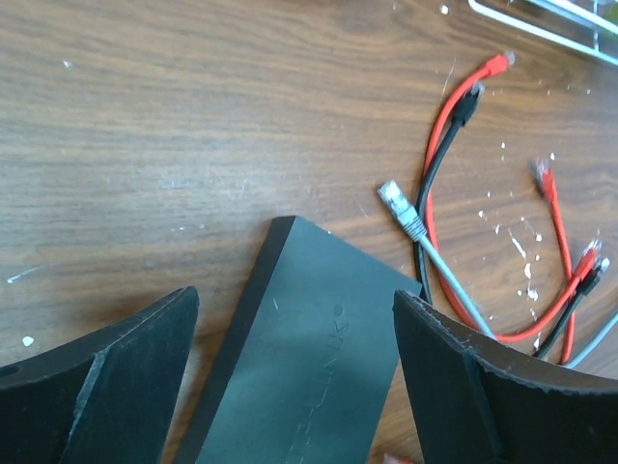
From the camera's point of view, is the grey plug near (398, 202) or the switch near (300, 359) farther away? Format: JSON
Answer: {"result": "grey plug"}
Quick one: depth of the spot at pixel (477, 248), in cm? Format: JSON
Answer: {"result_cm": 30}
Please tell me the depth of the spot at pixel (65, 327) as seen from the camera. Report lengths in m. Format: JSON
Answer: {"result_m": 0.16}
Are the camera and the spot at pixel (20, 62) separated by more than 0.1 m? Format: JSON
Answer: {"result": true}
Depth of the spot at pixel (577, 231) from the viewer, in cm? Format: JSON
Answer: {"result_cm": 39}
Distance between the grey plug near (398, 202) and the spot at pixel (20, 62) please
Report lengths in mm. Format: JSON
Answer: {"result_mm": 202}
